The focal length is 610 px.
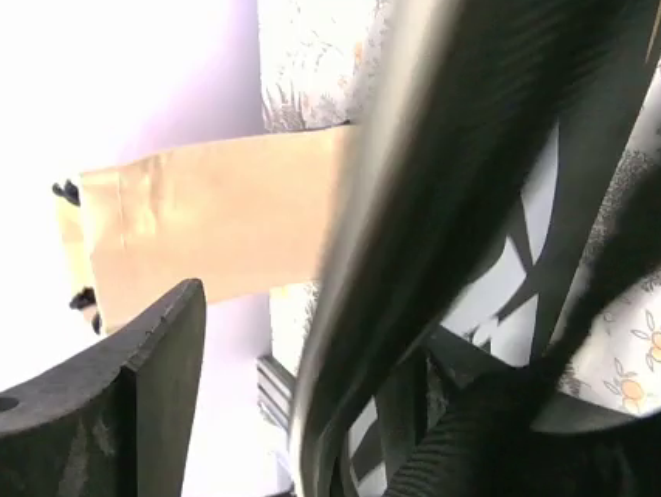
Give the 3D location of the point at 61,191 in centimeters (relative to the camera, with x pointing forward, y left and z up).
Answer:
(64.8, 29.8, 6.3)

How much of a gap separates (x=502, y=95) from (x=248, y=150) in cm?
38.4

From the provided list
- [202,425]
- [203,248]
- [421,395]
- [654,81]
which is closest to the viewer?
[421,395]

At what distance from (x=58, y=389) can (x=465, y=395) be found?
2.10 inches

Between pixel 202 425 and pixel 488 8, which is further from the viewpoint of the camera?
pixel 202 425

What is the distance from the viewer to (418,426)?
3.72 inches

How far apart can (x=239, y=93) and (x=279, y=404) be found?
0.421 m

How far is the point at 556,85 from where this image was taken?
6.6cm

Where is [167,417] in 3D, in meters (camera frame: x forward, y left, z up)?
(0.107, 0.029, -0.030)

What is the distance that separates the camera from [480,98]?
6.5 cm

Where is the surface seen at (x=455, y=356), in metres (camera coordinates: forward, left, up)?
(0.095, -0.019, -0.016)

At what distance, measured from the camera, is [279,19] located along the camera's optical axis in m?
0.671

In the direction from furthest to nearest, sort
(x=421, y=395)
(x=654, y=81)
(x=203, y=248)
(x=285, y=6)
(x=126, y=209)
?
(x=285, y=6) > (x=203, y=248) > (x=126, y=209) > (x=654, y=81) > (x=421, y=395)

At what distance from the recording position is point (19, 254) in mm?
702

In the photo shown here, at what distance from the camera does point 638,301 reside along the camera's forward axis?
0.337 metres

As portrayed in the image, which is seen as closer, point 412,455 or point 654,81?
point 412,455

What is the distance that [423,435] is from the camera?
0.091 metres

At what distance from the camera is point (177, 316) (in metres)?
0.114

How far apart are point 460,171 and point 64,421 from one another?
0.052 metres

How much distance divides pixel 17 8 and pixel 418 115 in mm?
721

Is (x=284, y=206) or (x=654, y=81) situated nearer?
(x=654, y=81)

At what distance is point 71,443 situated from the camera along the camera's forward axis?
0.061 metres

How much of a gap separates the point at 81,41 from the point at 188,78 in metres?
0.135
